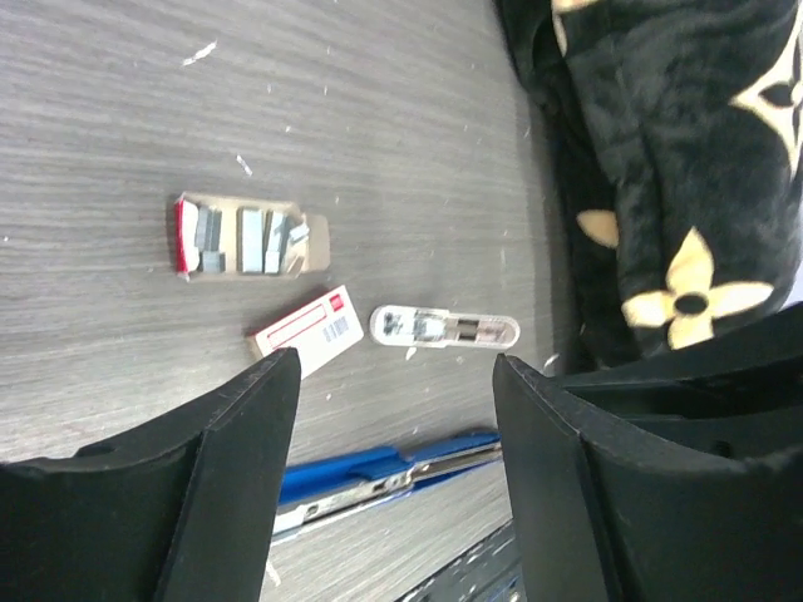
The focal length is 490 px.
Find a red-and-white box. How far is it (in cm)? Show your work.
Location: (324, 326)
Edges: (296, 312), (325, 363)
Size in the image = sqrt((325 - 296)^2 + (363 - 312)^2) = 59 px
Real size ≈ 3.7 cm
Depth = focal length * real size / size in the image = 490 * 3.7 / 59 = 30.7 cm
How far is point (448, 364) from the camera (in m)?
0.420
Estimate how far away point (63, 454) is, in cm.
21.9
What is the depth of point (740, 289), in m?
0.475
